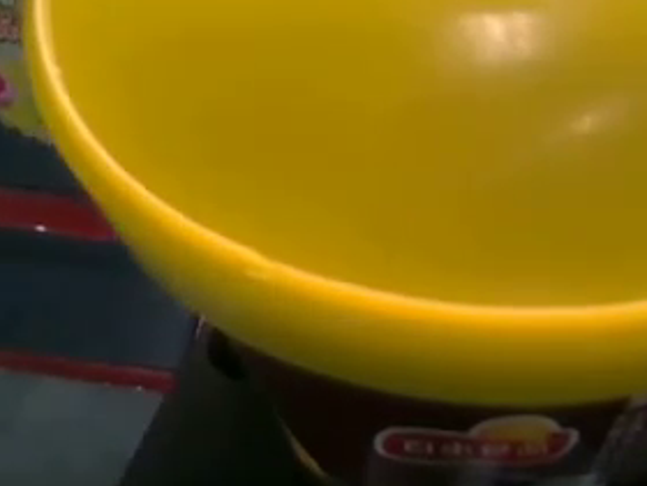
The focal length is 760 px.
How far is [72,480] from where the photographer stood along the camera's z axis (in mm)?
1104

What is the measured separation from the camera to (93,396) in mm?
1142

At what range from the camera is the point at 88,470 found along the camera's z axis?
1109mm

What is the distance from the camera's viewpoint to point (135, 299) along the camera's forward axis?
3.670 feet

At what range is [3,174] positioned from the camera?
0.753 metres

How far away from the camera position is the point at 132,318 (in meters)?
1.110

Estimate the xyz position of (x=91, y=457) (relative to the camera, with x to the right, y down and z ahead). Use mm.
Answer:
(-312, 291, 1115)

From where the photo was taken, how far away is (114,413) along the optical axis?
3.724 feet

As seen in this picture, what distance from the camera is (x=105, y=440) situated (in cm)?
112.3

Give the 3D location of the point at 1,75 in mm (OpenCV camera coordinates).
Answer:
(-282, -150, 700)
